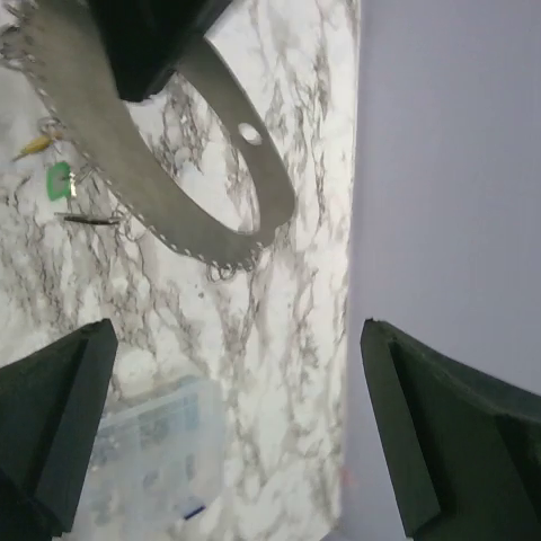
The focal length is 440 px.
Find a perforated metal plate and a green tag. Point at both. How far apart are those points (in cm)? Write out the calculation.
Perforated metal plate: at (52, 44), depth ≈ 19.5 cm
Green tag: at (60, 174), depth ≈ 36.9 cm
Difference in the image plane ≈ 7.5 cm
Depth difference = 36.9 - 19.5 = 17.4 cm
Total distance = sqrt(difference in the image plane^2 + depth difference^2) = sqrt(7.5^2 + 17.4^2) = 18.9 cm
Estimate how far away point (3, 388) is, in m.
0.088
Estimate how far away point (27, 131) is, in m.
0.347
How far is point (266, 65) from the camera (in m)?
0.516
